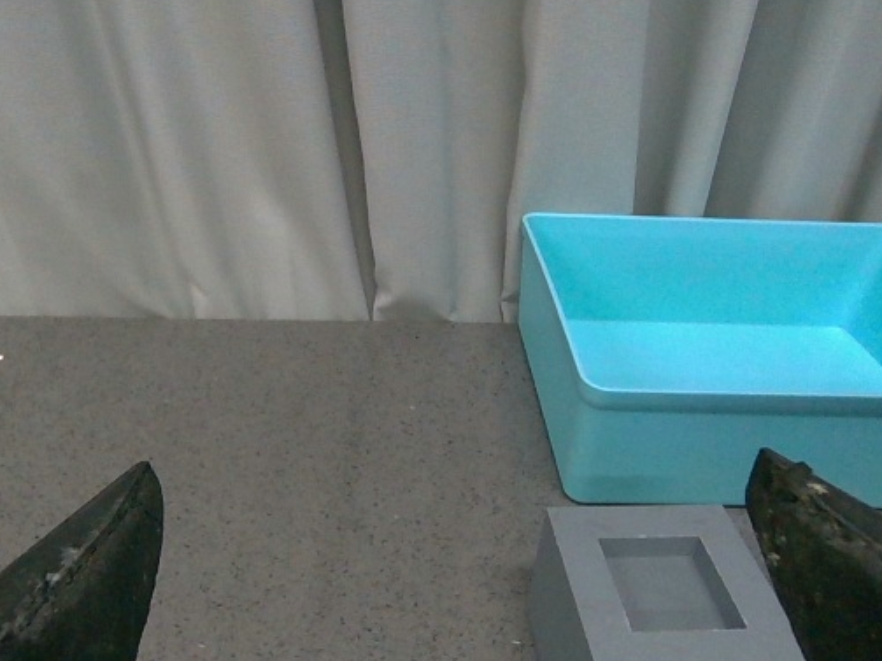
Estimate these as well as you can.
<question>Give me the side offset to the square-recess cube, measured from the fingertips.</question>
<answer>10.9 centimetres right</answer>
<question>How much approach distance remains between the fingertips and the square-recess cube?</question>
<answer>10.8 centimetres</answer>
